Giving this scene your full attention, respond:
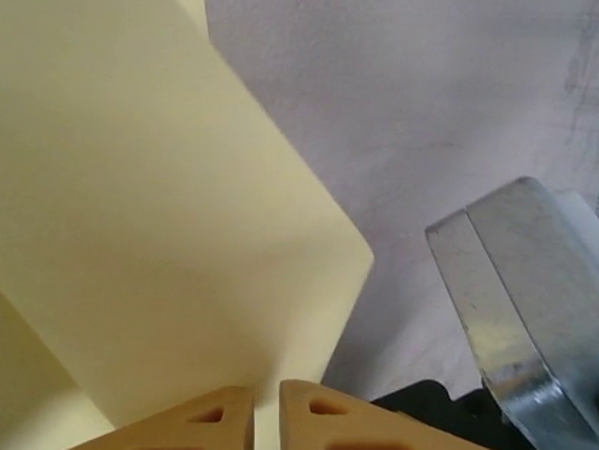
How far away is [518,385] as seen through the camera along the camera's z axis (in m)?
0.085

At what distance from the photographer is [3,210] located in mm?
72

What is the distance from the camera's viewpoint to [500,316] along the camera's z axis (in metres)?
0.092

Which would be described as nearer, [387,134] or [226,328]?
[226,328]

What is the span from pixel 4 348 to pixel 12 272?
0.014 m

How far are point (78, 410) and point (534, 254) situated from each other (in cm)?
8.1

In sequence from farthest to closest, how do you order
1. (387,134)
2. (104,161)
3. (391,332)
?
(391,332) > (387,134) > (104,161)

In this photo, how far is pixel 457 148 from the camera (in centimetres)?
22.3

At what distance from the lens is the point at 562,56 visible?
33.1cm

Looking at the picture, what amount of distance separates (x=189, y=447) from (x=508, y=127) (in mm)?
243

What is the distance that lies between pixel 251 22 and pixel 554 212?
0.068m

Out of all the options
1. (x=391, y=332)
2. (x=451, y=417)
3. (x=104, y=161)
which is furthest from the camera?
(x=391, y=332)

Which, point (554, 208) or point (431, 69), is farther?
point (431, 69)

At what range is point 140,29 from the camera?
0.274 feet

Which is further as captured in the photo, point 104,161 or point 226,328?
point 226,328

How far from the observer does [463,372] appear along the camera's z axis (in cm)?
30.6

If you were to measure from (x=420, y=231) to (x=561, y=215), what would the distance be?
113mm

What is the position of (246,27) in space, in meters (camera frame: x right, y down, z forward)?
(-0.011, -0.040, 0.110)

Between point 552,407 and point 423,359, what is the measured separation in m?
0.167

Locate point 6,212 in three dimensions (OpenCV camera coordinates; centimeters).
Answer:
(-4.0, -0.2, 7.2)

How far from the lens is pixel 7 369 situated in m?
0.081

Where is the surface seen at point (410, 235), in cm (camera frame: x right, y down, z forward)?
(4.0, 0.4, 20.3)

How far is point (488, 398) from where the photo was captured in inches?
5.90
